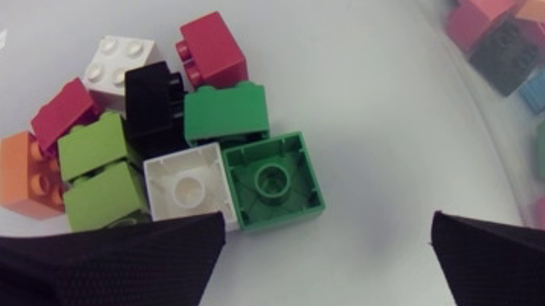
Range to point (248, 200) (centimetres)? -> 13 cm.
How distant is point (301, 188) from point (199, 138) (centimetres)? -> 4 cm.
i need the depth for point (334, 190)
(in centimetres) -> 15 cm.
What's the z-distance of point (196, 28) from the camera (centimetres)? -> 14 cm.
Less than 29 cm from the camera: is that where point (301, 188) is? Yes or no? -> Yes.
Looking at this photo, is point (199, 138) or point (73, 49) farther from where the picture was taken? -> Point (73, 49).
Point (196, 28) is how far from point (451, 255) (centimetres)? -> 13 cm.
How much distance separates the camera from point (451, 255) (centimetres)? -> 8 cm.
